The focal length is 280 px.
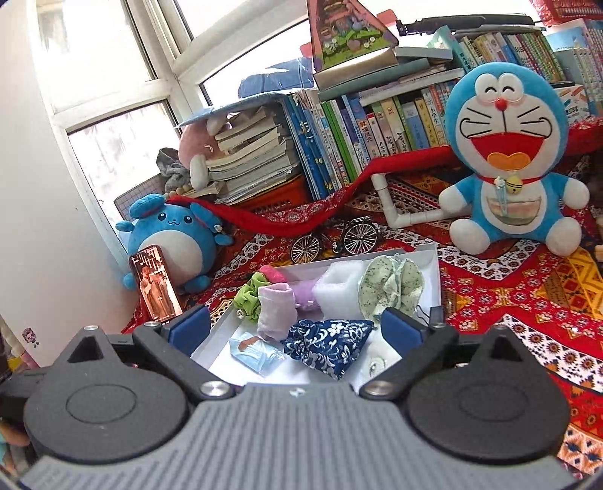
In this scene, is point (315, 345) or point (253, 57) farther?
point (253, 57)

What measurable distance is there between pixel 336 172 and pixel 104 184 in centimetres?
56.0

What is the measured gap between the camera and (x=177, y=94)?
76.3 centimetres

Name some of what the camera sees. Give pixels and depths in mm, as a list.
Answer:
- tray (225, 332): 396 mm
- navy floral pouch (325, 345): 273 mm

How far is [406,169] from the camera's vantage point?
434 millimetres

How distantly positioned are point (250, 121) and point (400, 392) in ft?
1.857

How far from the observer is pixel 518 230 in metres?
0.282

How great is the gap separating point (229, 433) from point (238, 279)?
1.795 ft

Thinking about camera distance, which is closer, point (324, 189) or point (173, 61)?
point (324, 189)

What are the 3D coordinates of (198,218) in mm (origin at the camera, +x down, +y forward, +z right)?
(-49, 588, -218)

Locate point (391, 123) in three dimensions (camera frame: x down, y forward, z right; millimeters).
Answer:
(-214, 462, 168)

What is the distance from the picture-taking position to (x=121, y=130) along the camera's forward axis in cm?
62.2

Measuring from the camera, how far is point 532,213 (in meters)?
0.258

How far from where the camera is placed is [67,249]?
17.44 inches

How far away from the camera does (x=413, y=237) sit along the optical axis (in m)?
0.446

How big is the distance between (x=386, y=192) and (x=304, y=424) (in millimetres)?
467

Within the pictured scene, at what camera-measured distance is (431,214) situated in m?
0.455

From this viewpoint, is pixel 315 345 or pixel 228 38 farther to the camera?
pixel 228 38
